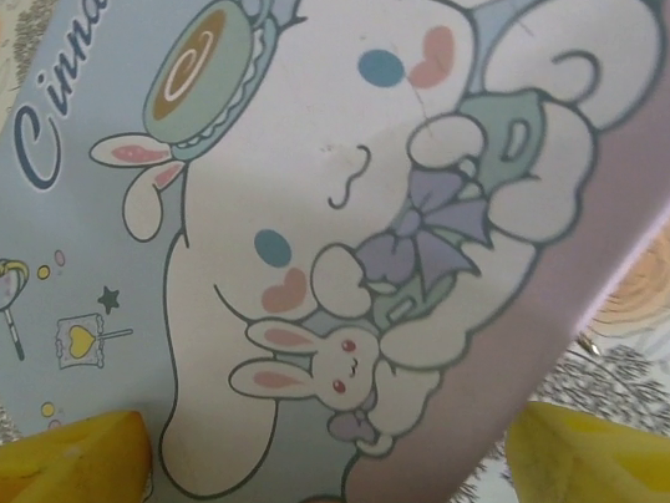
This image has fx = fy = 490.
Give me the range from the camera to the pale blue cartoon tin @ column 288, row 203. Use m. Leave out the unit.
0.081
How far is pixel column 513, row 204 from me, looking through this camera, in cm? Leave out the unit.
6.9
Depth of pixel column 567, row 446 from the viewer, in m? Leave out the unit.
0.074
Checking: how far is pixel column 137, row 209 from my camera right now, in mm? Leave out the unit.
93
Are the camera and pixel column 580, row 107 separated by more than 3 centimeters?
yes
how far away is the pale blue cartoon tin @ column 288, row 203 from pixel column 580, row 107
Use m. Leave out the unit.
0.045
